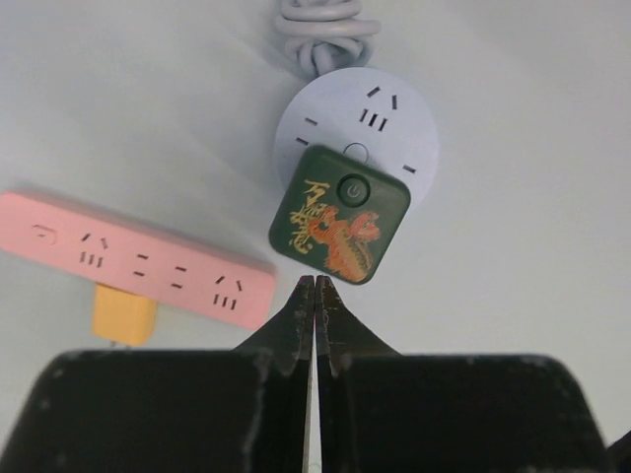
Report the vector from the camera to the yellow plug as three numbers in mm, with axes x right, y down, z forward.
(-140, 64, 278)
